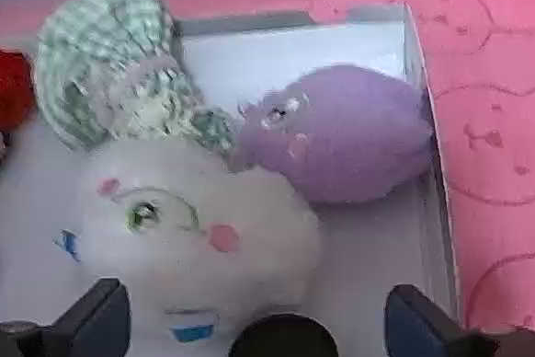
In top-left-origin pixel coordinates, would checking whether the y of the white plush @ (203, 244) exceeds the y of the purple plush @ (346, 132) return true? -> yes
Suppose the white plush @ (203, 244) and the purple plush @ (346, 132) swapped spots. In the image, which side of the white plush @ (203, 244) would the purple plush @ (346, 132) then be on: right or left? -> left
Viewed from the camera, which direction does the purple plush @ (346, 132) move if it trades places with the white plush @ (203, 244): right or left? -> left
